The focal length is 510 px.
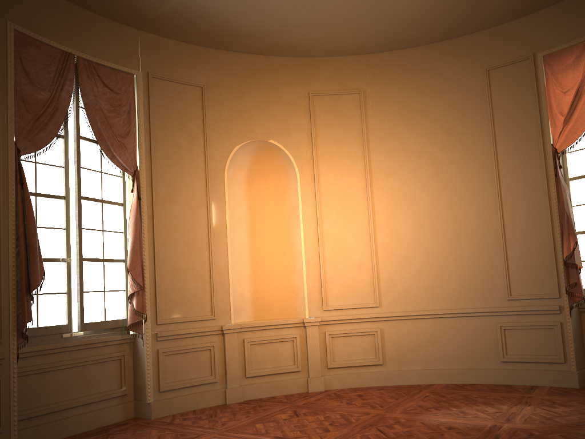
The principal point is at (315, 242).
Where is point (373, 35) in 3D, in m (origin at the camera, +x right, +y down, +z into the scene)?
(0.71, -2.53, 6.17)

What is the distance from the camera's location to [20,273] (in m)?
4.32

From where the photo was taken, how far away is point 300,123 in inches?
257

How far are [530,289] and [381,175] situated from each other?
224cm

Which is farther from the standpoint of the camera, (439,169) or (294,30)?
(439,169)

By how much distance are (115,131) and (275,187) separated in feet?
7.03

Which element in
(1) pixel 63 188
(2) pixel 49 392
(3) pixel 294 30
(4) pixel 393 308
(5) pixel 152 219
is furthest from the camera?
(4) pixel 393 308

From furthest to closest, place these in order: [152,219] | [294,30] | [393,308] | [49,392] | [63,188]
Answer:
1. [393,308]
2. [294,30]
3. [152,219]
4. [63,188]
5. [49,392]

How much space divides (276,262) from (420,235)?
1888mm

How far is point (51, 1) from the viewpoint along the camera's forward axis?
4.91m

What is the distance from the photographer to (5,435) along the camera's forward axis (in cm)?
410

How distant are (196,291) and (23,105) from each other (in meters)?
2.51

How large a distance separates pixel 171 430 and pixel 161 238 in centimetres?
202

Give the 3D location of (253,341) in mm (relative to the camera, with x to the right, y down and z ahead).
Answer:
(-738, 1174, 6034)

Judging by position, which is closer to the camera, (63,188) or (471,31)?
(63,188)

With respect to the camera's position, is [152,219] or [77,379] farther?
[152,219]

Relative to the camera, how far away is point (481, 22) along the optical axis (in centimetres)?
602

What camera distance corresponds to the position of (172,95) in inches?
231

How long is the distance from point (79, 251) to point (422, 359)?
4.07 meters

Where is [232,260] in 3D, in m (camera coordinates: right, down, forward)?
(-1.04, 0.22, 6.31)

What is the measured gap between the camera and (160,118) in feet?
18.9

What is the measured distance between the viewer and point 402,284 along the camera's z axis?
635 centimetres

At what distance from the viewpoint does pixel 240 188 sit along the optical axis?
21.7ft
